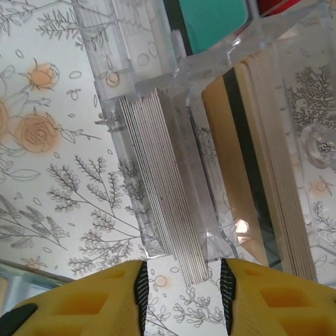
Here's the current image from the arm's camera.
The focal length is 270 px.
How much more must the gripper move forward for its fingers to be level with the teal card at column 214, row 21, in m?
approx. 0.051 m
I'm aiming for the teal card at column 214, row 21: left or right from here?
right
